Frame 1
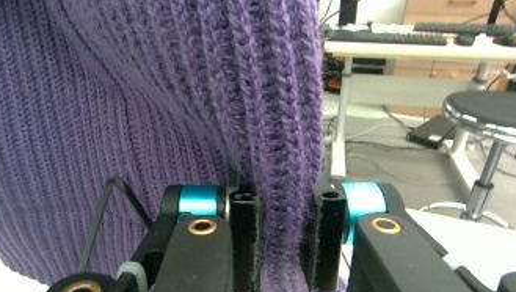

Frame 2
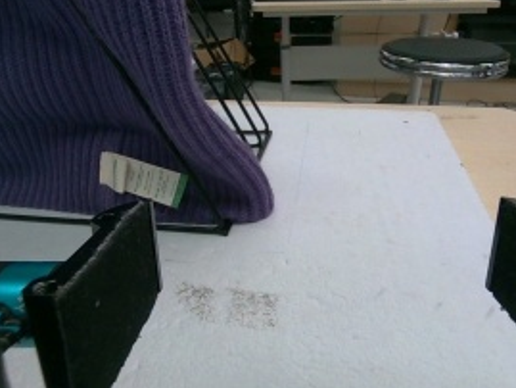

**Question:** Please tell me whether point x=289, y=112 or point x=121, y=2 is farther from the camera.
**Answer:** point x=289, y=112

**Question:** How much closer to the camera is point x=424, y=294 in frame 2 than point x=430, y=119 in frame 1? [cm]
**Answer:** 204

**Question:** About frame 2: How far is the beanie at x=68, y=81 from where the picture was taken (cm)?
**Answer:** 24

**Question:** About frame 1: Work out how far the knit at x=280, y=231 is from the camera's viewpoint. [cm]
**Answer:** 9

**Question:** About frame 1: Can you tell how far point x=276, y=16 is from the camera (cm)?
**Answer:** 8

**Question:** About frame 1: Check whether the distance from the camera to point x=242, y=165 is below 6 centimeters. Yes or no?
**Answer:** no

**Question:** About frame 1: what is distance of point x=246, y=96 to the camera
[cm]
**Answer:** 8

